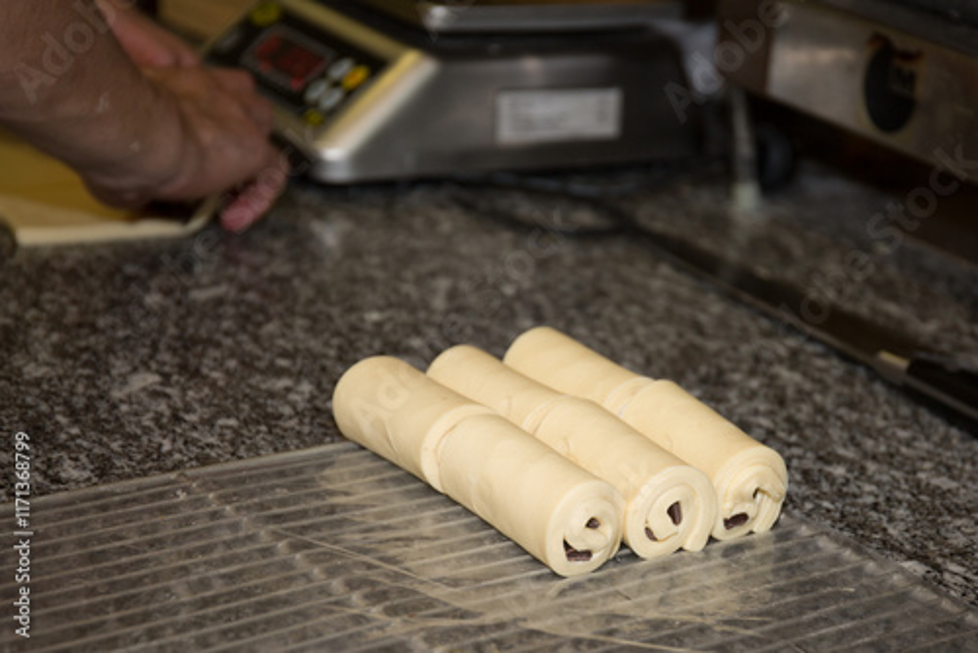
Operator: What does the white label on machine measure lengthwise?
Robot: 0.08 metres
Operator: distance from camera to the scale display screen?
Robot: 1.36 metres
Operator: Measure the scale display screen at pixel (288, 57) to the white label on machine at pixel (558, 116), straight line.
Robot: 0.18 metres
